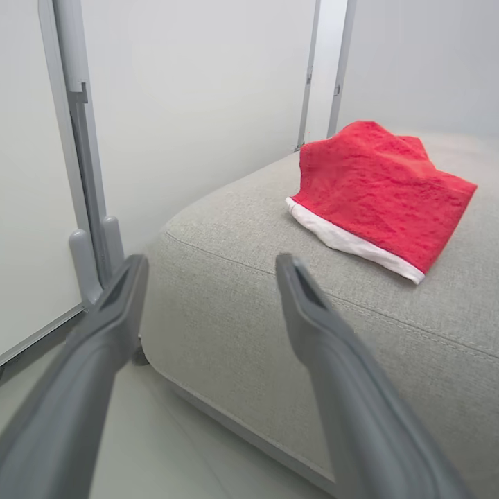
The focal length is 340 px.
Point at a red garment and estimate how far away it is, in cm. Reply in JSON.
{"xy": [376, 188], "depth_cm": 34.3}
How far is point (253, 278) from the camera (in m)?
0.375
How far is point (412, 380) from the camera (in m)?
0.288
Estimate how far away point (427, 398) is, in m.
0.282
